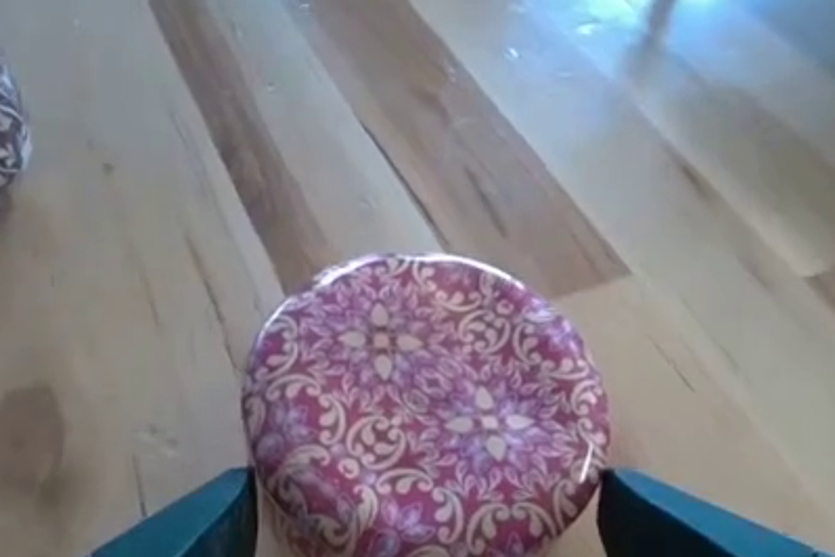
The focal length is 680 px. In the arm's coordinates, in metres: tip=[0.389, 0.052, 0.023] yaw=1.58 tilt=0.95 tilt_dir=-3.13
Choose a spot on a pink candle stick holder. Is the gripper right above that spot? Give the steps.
Pink candle stick holder: at (425, 426)
Spot straight below the gripper: (444, 494)
Offset right in the picture ~ -0.004 m
Offset up in the picture ~ 0.008 m
Picture right, in the arm's axes = (cos(yaw), sin(yaw)) = (cos(1.58), sin(1.58)) = (-0.009, 1.000)
Picture up, in the arm's axes = (-sin(yaw), cos(yaw)) = (-1.000, -0.009)
Move = offset right * picture right + offset up * picture up = -0.004 * (-0.009, 1.000) + 0.008 * (-1.000, -0.009) = (-0.008, -0.004) m
Goal = tip + move = (0.389, 0.052) + (-0.008, -0.004) = (0.381, 0.048) m
Distance to move = sqrt((-0.008)**2 + (-0.004)**2) = 0.009 m
Lined up (within 0.02 m)? 0.009 < 0.02, so yes
